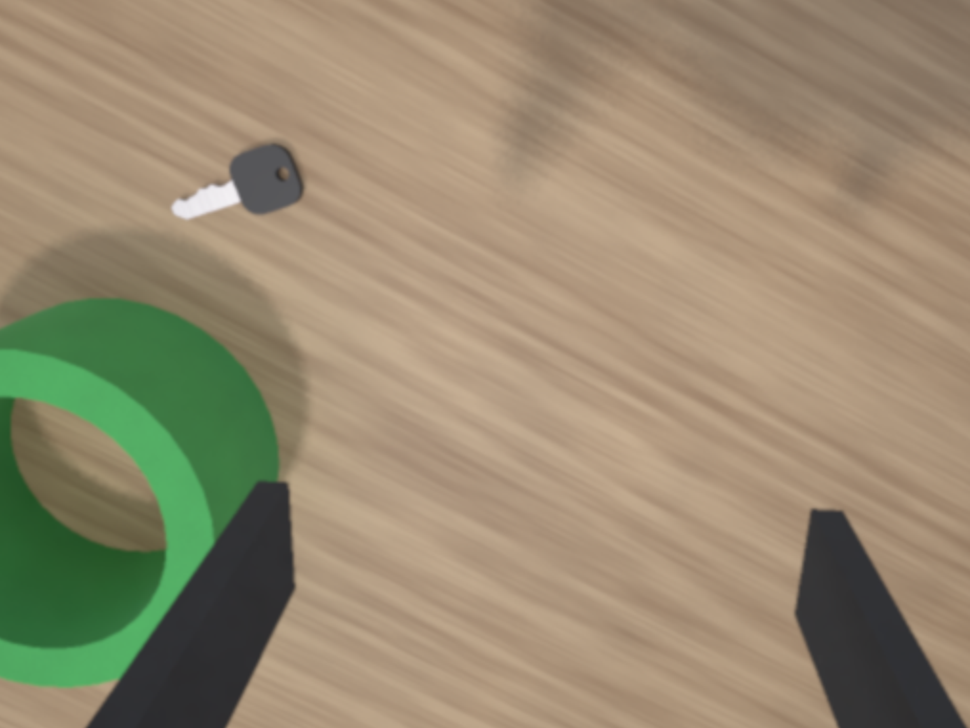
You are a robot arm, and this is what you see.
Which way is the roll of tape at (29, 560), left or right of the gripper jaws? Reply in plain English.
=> Horizontally, the roll of tape is offset from the gripper to the left.
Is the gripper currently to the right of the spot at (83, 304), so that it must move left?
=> Yep
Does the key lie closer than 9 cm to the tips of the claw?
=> Nope
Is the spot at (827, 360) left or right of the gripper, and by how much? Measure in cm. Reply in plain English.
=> To line the gripper up with the spot at (827, 360), it needs to move 8.2 cm right.
